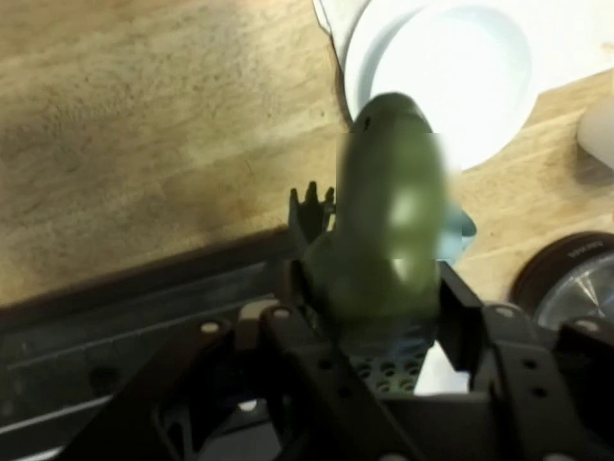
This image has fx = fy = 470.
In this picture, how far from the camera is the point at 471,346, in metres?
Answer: 0.133 metres.
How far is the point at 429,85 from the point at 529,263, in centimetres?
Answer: 25.1 centimetres.
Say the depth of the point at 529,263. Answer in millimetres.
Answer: 527 millimetres.
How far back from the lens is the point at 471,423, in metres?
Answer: 0.091 metres.
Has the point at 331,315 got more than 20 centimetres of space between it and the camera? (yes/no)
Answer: No.
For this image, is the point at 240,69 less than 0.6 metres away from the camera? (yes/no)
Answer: Yes.
